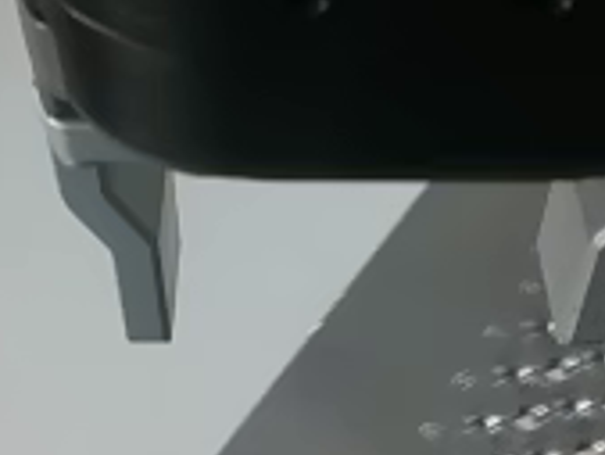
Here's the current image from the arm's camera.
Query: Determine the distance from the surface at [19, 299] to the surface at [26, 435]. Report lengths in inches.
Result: I get 2.0 inches.
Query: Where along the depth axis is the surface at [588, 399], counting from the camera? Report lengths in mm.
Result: Around 335 millimeters.
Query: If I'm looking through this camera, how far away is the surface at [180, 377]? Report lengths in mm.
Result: 343 millimeters, roughly.
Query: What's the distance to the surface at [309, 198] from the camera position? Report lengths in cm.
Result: Estimated at 38.1 centimeters.
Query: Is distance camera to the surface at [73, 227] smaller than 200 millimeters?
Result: no
